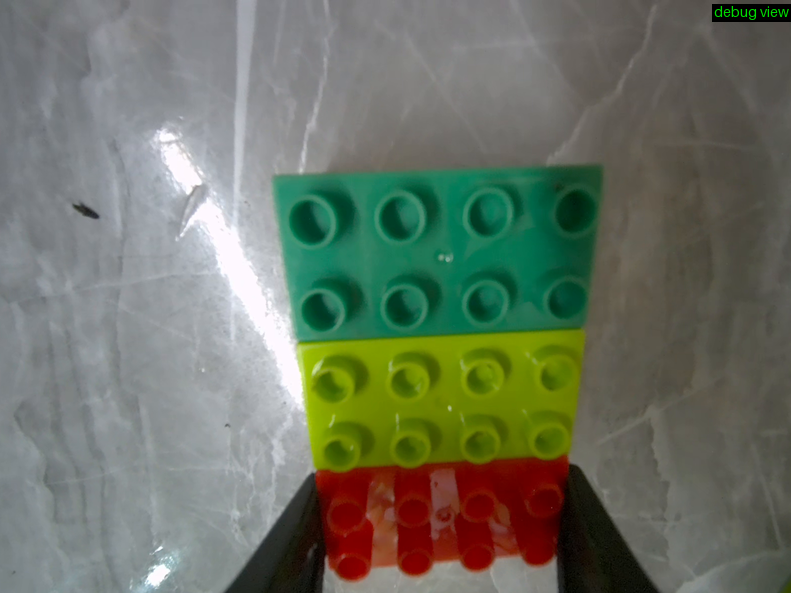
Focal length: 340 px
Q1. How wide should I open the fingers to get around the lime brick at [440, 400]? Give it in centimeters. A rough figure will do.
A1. 3

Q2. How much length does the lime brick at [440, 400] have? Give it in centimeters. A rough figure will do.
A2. 6

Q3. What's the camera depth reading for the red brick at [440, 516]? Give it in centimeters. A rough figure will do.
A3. 8

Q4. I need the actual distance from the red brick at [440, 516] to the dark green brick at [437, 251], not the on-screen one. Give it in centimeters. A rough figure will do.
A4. 6

